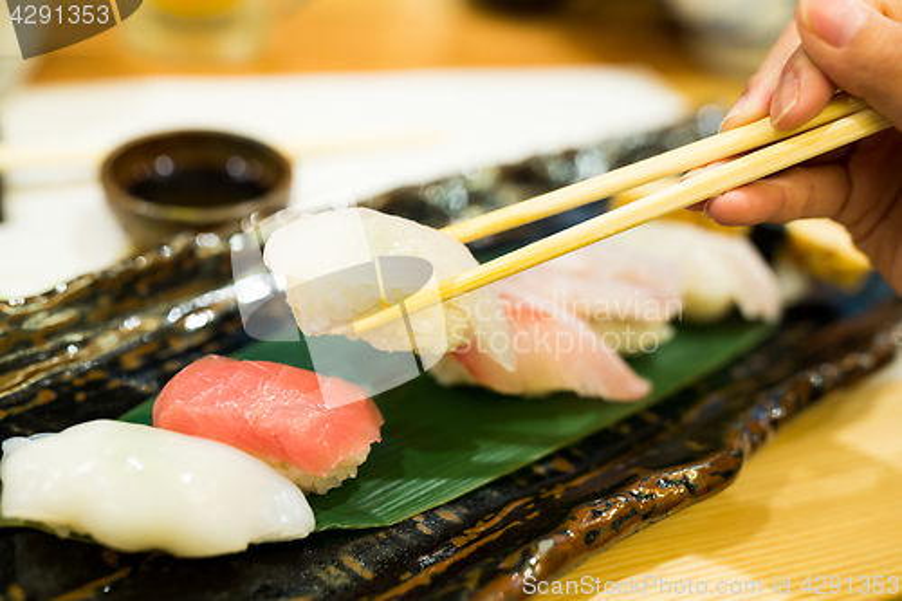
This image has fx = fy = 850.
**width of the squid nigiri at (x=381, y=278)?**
1.4in.

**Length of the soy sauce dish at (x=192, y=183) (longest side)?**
3.0in.

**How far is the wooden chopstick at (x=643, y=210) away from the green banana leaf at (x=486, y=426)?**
3.4in.

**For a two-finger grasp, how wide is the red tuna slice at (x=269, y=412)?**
1.0in.

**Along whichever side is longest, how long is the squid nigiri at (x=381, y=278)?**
2.7in.

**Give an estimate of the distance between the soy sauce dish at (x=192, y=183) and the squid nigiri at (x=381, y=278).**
5.9in.

